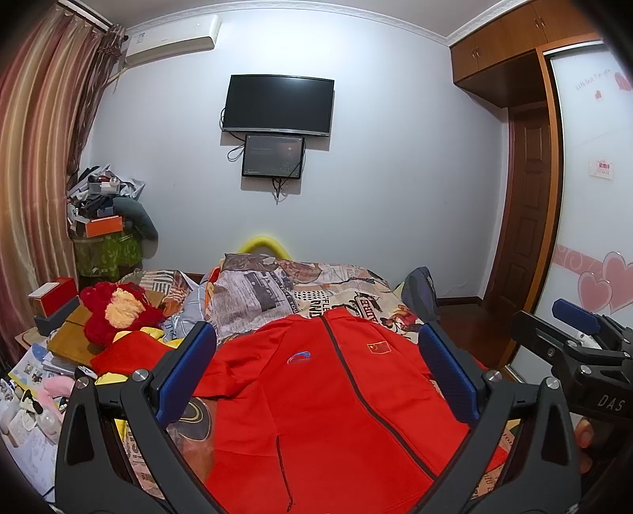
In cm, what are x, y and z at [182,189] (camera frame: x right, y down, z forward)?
(-95.8, -46.4, 150.3)

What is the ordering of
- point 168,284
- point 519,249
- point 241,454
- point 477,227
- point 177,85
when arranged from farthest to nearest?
point 477,227
point 519,249
point 177,85
point 168,284
point 241,454

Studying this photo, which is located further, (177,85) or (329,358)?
(177,85)

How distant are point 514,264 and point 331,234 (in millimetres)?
1633

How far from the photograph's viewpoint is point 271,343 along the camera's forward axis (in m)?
0.610

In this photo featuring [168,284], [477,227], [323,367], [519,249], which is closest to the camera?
[323,367]

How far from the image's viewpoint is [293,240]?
1.708 m

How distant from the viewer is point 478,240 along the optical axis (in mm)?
1895

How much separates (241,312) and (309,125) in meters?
1.251

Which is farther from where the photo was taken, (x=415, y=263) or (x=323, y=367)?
(x=415, y=263)

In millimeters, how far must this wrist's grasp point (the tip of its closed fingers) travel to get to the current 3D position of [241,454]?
335

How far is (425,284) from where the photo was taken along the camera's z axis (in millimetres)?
1707

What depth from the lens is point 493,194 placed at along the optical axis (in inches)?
70.47

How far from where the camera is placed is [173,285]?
1.019 meters

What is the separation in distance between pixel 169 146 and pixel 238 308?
1428 millimetres

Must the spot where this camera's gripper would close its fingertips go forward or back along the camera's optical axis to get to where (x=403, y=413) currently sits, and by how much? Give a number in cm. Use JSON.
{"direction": "forward", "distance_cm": 21.2}

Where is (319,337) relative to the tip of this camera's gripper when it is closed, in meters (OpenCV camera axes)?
(0.008, 0.180, 0.470)

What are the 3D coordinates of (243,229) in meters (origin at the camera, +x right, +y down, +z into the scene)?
(-0.511, -0.177, 1.641)

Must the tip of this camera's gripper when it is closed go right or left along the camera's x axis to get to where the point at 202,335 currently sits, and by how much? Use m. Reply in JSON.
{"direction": "left", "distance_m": 0.053}

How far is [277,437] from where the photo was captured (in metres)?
0.298

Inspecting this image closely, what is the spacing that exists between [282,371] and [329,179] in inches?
54.10

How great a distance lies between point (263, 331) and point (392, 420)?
42.4cm

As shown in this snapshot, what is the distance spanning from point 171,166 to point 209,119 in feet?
1.412

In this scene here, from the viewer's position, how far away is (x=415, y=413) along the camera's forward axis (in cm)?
33.9

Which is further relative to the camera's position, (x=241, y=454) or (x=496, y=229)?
(x=496, y=229)

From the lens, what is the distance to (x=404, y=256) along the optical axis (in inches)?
72.49

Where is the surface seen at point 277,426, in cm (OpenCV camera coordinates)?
(-6.6, 28.6, 32.7)
